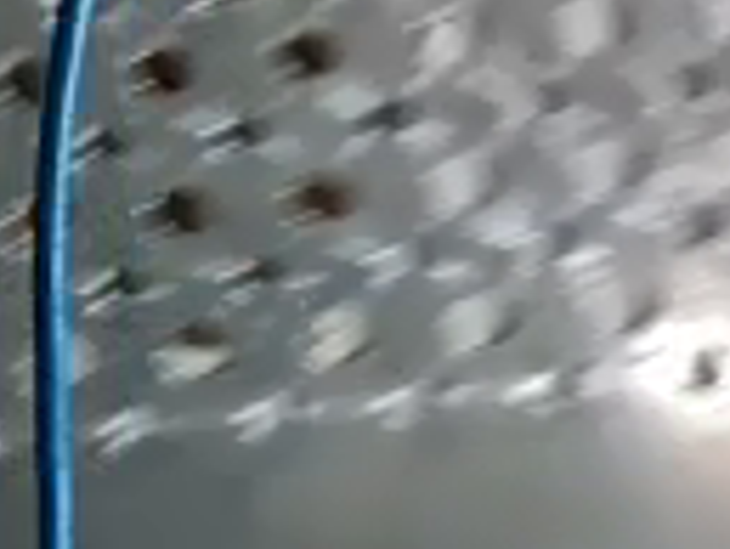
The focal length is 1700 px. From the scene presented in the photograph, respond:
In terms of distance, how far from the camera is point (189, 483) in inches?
9.37

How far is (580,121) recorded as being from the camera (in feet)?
0.812

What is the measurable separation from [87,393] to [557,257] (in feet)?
0.222

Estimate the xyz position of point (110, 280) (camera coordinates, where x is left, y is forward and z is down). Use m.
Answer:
(0.035, 0.237, 0.000)

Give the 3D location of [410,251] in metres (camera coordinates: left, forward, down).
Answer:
(-0.006, 0.244, -0.003)

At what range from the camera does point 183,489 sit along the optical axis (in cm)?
23.8

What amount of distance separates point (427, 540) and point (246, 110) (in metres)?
0.065

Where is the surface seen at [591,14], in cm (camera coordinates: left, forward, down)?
(-3.0, 24.8, -3.5)

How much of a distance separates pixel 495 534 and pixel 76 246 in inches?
2.82

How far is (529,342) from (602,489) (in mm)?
23

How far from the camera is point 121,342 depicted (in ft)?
0.776

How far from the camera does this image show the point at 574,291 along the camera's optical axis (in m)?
0.247

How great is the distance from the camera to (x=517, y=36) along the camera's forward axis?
246 millimetres

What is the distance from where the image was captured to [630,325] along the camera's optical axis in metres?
0.248

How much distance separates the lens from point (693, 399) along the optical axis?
0.249 metres

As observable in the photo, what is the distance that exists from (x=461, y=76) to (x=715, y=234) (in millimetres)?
42

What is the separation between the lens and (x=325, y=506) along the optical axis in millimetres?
241
